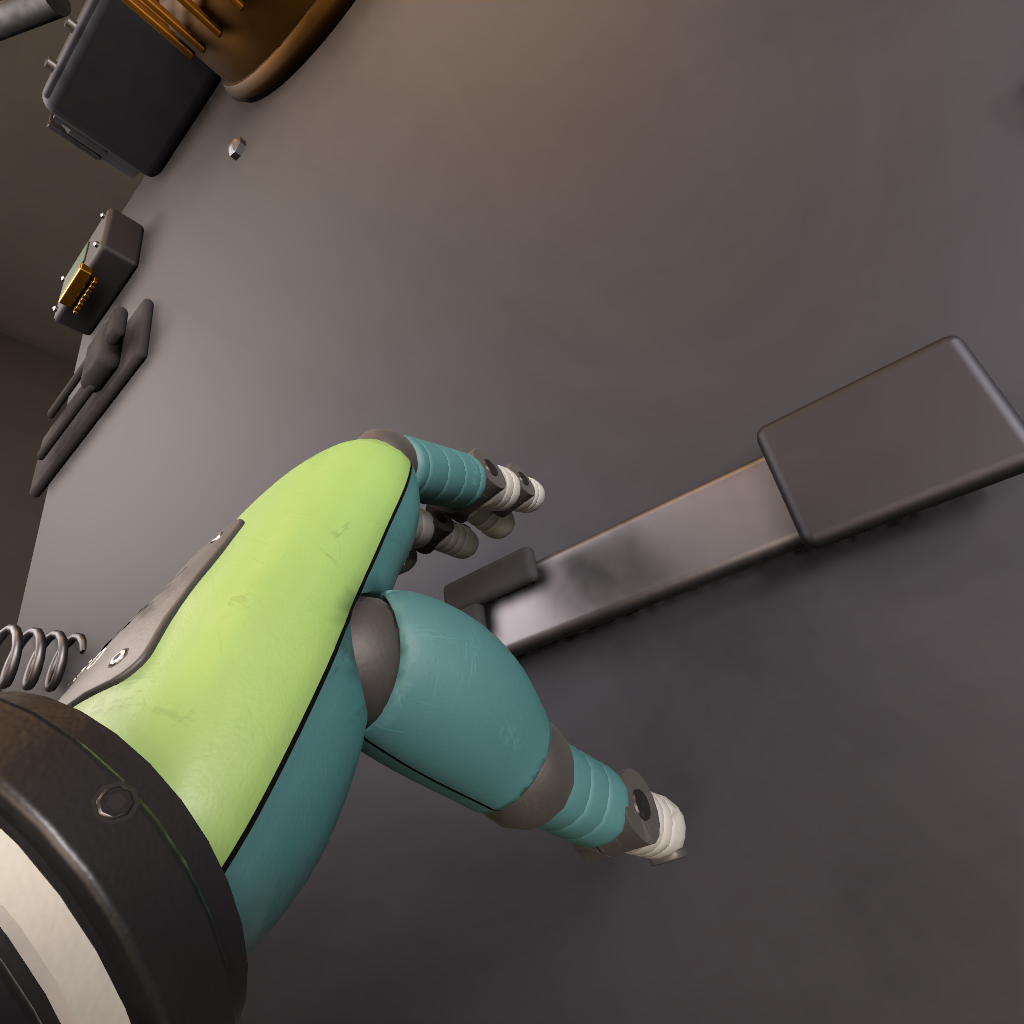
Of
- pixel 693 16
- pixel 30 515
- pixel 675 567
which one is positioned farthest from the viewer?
pixel 30 515

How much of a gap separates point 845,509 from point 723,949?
0.431 ft

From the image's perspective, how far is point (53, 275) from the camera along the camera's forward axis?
1908mm

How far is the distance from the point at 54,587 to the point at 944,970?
847mm

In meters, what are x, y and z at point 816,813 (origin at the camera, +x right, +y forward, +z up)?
(0.086, 0.165, -0.085)

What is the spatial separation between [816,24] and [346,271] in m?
0.335

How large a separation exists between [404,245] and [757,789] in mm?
392

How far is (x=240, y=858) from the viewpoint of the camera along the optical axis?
6.7cm

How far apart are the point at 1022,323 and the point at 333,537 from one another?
0.658 feet

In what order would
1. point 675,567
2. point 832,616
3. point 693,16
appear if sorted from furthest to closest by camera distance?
point 693,16
point 675,567
point 832,616

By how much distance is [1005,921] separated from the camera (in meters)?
0.137

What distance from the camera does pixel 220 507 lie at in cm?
47.3

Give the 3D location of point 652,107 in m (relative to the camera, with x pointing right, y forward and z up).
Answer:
(0.071, 0.298, 0.205)

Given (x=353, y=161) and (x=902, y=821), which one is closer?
(x=902, y=821)

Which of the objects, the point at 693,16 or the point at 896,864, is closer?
the point at 896,864

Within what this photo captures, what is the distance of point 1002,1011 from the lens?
0.133 meters

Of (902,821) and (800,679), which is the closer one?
(902,821)

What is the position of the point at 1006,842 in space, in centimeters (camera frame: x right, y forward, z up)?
(11.8, 14.0, -7.9)

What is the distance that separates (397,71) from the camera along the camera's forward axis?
52.0 cm

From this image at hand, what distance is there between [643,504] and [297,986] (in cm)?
26.6

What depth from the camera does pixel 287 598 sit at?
0.289 ft

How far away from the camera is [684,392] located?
0.234 metres

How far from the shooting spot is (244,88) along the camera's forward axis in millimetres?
767
